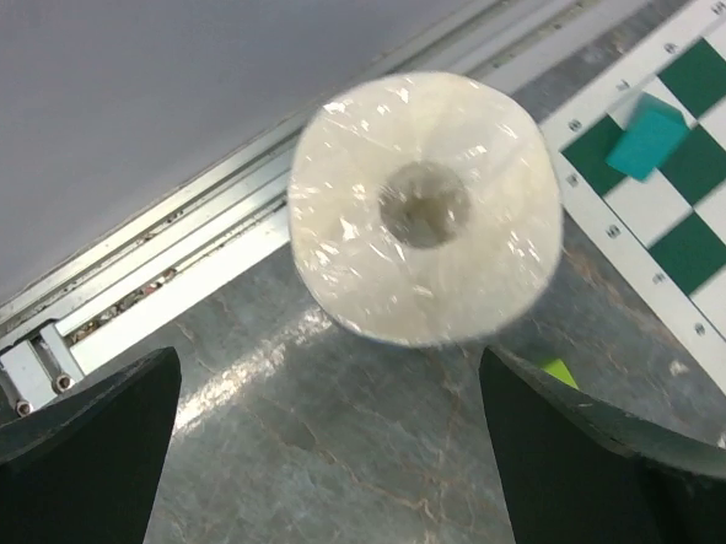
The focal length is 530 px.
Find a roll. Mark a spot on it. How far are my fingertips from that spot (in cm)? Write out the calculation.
Where the fingertips would meet: pixel (329, 362), depth ≈ 14.9 cm
Roll: pixel (426, 211), depth ≈ 20.4 cm
Forward = object depth − fingertip depth = 20.4 − 14.9 = 5.5 cm
Right of the fingertips ≈ 3.7 cm
Down from the fingertips ≈ -5.1 cm
Total distance = √(forward² + right² + down²) = √(5.5² + 3.7² + (-5.1)²) = 8.4 cm
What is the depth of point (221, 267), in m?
0.316
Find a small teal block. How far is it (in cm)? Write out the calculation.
Pixel: (659, 129)
Opposite edges: (628, 129), (671, 153)
Apparent size = √((671 − 628)² + (153 − 129)²) = 49 px
Real size ≈ 2.7 cm
Distance from the camera = focal length × real size ÷ apparent size = 530 × 2.7 ÷ 49 = 29.2 cm
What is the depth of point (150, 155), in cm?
29.9
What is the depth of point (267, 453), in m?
0.299
